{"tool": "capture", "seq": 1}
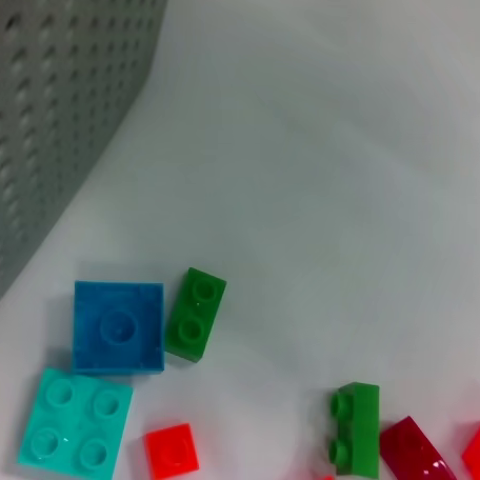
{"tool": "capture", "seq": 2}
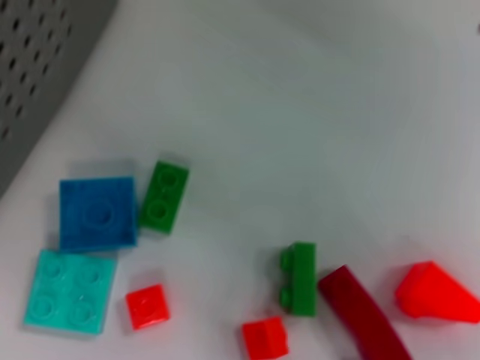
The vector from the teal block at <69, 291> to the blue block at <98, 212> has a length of 3 cm.
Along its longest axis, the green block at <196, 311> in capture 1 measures 3 cm.
